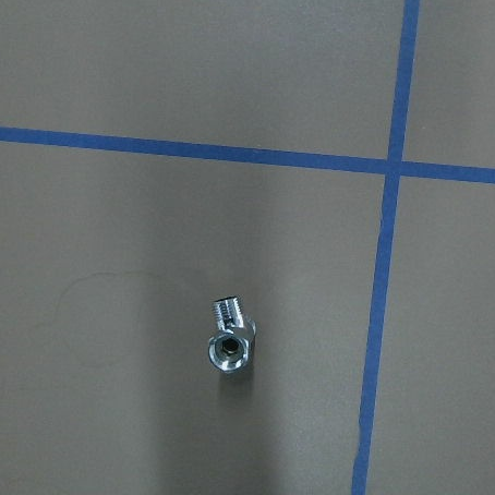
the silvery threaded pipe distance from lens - 32 centimetres
